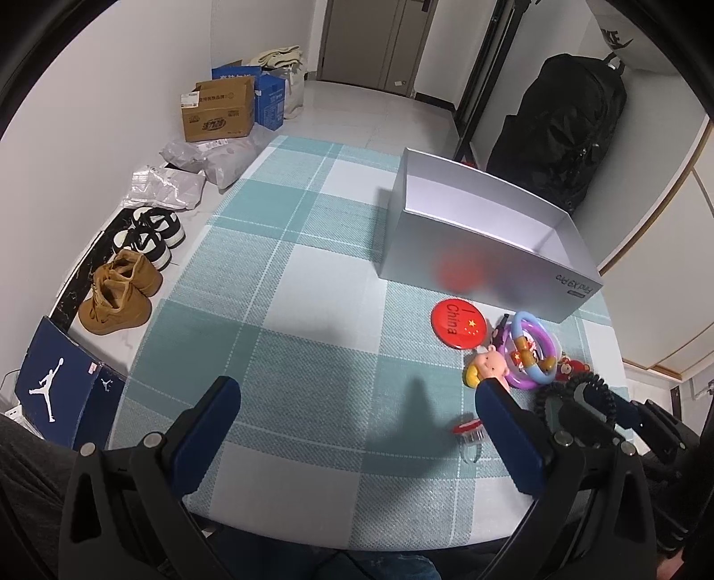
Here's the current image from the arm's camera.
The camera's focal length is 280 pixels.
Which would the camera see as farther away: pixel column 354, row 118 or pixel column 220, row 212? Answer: pixel column 354, row 118
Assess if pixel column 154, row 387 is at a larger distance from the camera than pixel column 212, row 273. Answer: No
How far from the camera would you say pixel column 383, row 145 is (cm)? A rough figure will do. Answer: 120
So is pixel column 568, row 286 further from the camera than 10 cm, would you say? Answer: Yes
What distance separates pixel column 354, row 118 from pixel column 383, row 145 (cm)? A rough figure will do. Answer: 39
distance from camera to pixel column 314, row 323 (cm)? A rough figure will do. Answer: 17
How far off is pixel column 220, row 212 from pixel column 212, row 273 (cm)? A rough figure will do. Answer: 7
